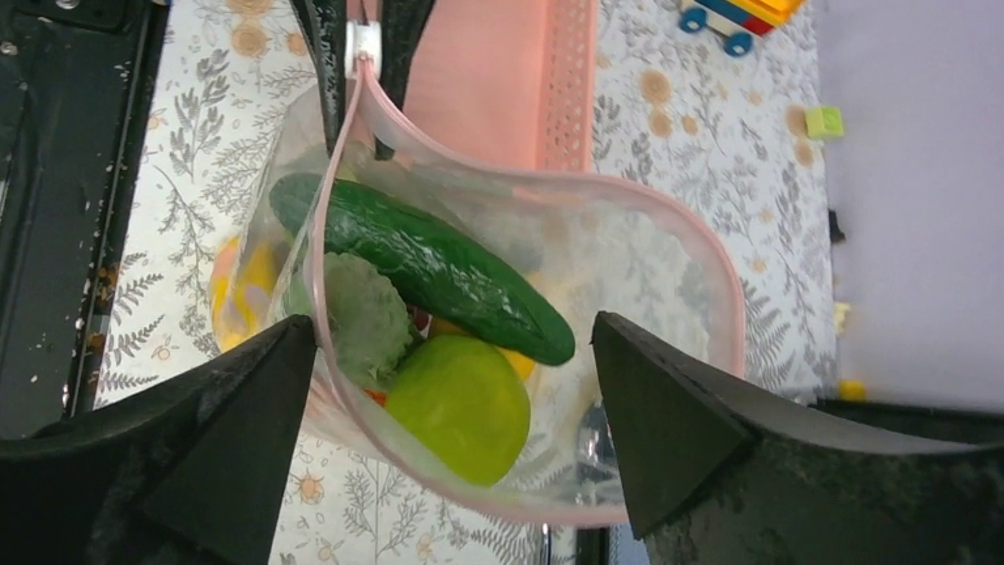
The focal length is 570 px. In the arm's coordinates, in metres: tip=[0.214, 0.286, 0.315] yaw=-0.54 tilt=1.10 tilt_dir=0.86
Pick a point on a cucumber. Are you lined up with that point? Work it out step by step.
Cucumber: at (451, 277)
Going straight down, the gripper lands at: (326, 356)
Error right in the image ≈ 0.014 m
Error up in the image ≈ 0.020 m
Image right, in the arm's axes = (cos(yaw), sin(yaw)) = (cos(-0.54), sin(-0.54)) = (0.858, -0.514)
Image up, in the arm's axes = (-sin(yaw), cos(yaw)) = (0.514, 0.858)
Move = error right × image right + error up × image up = 0.014 × (0.858, -0.514) + 0.020 × (0.514, 0.858) = (0.022, 0.010) m
New position = tip + move = (0.214, 0.286) + (0.022, 0.010) = (0.236, 0.296) m
Length of the move = √(0.022² + 0.010²) = 0.024 m
Lined up (within 0.02 m)? 0.024 ≥ 0.02, so no
